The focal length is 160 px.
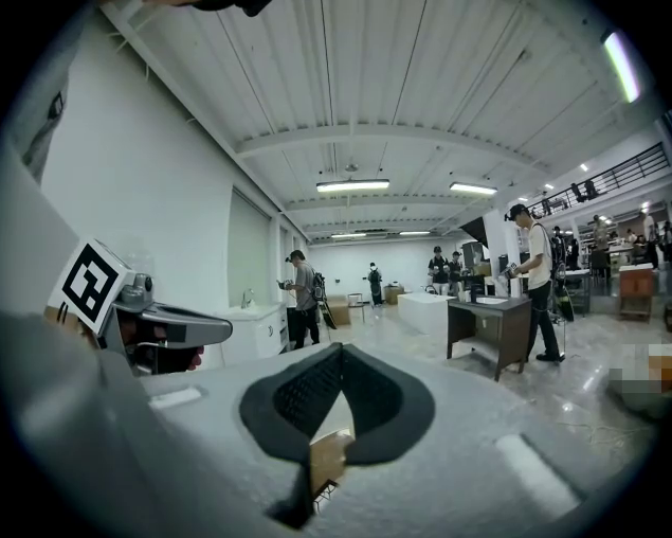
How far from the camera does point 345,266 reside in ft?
15.959

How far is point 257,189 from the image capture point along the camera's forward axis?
2513 millimetres

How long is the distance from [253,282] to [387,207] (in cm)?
351.1

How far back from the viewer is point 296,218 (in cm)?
420.6

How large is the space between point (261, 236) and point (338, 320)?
98.81 inches

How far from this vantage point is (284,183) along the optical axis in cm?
268.9

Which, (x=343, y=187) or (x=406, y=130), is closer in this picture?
(x=406, y=130)

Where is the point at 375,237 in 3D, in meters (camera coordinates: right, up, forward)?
(1.211, 0.966, 4.810)

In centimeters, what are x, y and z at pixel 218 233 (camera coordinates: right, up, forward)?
(-137.5, 40.8, 161.4)

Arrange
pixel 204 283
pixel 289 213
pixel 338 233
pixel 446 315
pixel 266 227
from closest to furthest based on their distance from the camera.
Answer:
1. pixel 204 283
2. pixel 446 315
3. pixel 266 227
4. pixel 289 213
5. pixel 338 233

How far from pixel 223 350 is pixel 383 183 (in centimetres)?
312.3

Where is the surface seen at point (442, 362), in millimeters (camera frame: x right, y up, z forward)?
(1262, -1122, 1535)

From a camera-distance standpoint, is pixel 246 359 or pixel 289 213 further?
pixel 289 213

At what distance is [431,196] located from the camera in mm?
3319

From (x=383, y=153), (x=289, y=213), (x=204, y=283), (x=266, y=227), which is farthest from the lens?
(x=289, y=213)

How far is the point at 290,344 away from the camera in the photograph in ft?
8.465

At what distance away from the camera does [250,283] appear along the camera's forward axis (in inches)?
97.69

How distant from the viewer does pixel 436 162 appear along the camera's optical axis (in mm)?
2123

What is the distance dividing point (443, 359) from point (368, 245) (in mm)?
3787

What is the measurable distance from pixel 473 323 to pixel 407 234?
370.5 centimetres

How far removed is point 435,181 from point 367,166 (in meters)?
1.551

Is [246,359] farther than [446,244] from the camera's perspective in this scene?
No

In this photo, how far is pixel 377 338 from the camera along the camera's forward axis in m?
2.677
